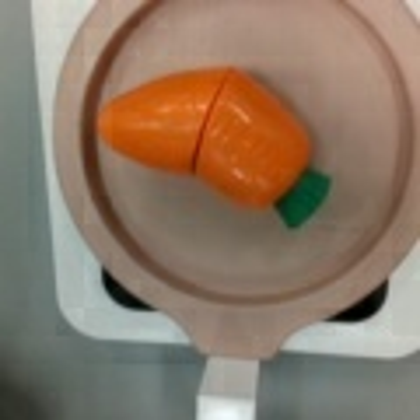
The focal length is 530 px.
Prompt: What's the span of the orange toy carrot at (218, 127) along its longest direction, in m? Just the number.
Response: 0.060

